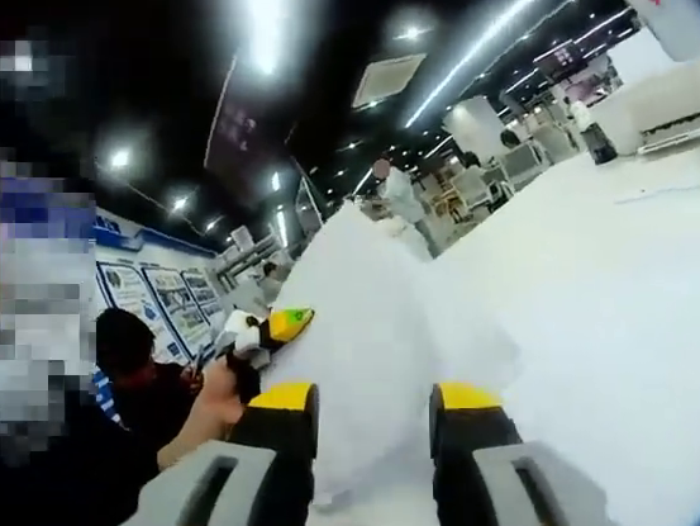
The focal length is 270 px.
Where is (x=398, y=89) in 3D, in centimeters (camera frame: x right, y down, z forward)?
(60.8, -238.7, 307.0)

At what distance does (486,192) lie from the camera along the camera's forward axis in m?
3.00

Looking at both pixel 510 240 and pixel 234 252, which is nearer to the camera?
pixel 510 240

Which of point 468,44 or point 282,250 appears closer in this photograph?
point 468,44

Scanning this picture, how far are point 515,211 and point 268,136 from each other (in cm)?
74.4

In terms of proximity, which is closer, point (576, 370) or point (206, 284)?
point (576, 370)

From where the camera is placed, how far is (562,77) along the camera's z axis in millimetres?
1519

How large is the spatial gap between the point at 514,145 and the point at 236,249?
14.797ft

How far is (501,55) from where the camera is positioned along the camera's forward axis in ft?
10.16

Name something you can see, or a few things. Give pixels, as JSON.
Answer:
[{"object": "seated person", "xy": [138, 375]}, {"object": "white table", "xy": [625, 299]}]

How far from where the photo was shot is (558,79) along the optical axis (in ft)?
5.08

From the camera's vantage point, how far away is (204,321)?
2.98m

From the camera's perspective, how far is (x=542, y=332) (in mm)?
183

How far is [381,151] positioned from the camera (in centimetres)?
483.4

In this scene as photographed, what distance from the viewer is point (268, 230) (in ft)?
15.47

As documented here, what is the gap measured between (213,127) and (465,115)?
543.7cm

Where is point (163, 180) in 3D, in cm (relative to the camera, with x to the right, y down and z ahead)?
(-225.2, -97.6, 252.8)

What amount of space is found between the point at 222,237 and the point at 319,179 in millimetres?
2217
